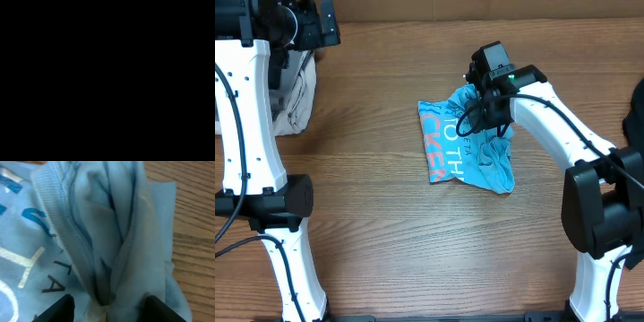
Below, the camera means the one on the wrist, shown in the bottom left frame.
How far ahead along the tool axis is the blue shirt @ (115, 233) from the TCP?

~2.2 cm.

